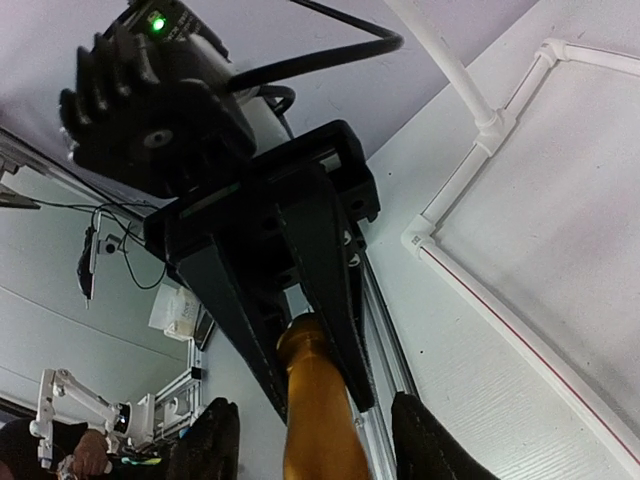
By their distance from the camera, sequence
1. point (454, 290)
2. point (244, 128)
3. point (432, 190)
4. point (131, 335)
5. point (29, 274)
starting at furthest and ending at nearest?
1. point (131, 335)
2. point (29, 274)
3. point (432, 190)
4. point (454, 290)
5. point (244, 128)

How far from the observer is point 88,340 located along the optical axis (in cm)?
141.5

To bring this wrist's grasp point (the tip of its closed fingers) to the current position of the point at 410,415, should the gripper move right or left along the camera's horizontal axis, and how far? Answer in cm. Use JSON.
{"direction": "right", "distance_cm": 2.3}

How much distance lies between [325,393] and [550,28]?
65.5cm

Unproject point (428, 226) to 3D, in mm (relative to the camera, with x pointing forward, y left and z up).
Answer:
(441, -154, 20)

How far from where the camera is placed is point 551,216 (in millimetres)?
329

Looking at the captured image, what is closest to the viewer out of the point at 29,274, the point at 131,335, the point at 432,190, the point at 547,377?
the point at 547,377

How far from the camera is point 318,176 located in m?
0.123

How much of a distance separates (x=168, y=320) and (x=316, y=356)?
0.878m

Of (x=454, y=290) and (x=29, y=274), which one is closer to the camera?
(x=454, y=290)

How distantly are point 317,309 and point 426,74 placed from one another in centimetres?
59.3

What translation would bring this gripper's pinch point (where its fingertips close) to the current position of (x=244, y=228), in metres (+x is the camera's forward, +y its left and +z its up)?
(0.036, 0.028, 0.056)

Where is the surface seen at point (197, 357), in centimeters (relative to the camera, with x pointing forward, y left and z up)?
(81.0, 29.3, -29.5)

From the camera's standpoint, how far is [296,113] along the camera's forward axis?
1.927ft

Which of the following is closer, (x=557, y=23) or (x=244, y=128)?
(x=244, y=128)

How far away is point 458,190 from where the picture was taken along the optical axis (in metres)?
0.436

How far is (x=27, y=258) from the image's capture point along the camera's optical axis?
3.431ft

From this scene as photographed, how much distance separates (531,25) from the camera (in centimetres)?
44.8

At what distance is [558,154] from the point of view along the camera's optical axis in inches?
13.63

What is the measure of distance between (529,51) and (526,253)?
0.362 m

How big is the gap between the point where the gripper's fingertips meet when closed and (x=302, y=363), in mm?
19

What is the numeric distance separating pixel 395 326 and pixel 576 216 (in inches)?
10.44

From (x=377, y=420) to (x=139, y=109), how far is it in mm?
414

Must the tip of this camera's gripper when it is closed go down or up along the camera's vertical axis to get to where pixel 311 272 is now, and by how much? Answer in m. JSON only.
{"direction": "up", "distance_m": 0.041}

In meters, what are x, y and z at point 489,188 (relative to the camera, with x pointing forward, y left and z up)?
(0.411, -0.233, 0.070)

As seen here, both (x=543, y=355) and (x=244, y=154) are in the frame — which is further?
(x=543, y=355)

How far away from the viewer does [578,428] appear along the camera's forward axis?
0.216 meters
